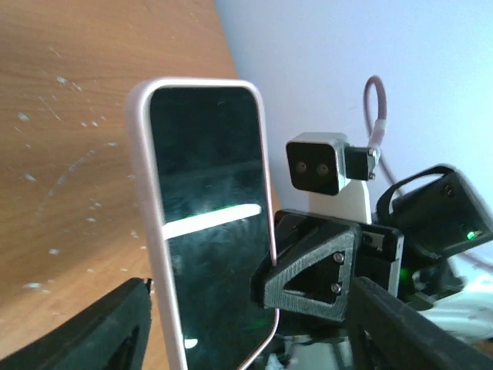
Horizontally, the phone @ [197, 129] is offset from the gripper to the left.
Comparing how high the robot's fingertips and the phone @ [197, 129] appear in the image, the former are lower.
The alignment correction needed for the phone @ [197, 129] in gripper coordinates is 0.8 in left and 1.6 in up.
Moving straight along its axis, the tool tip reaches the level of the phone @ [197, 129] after 1.9 in.
